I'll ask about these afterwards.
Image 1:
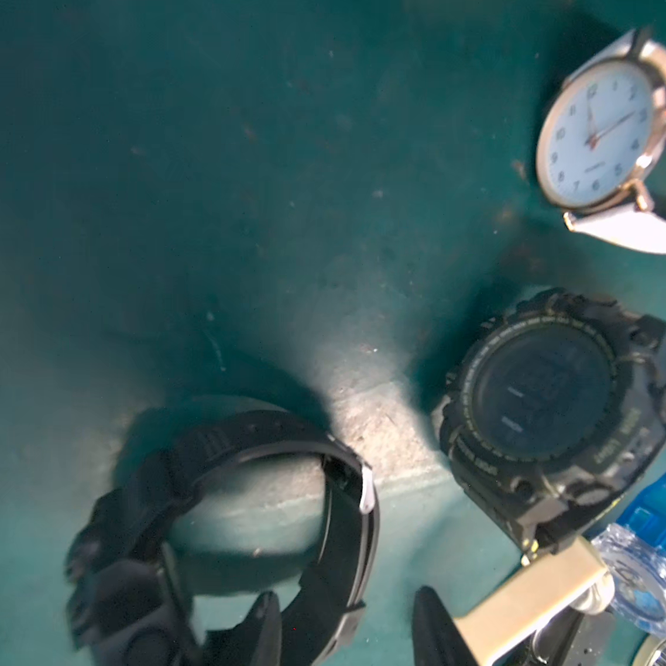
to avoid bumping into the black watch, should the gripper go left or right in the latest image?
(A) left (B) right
(A)
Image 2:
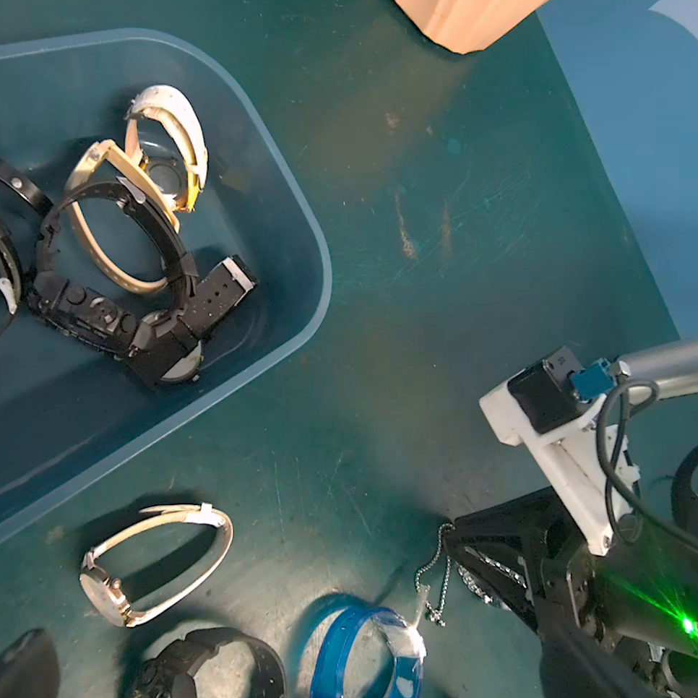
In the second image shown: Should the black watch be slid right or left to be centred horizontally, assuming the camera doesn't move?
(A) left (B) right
(B)
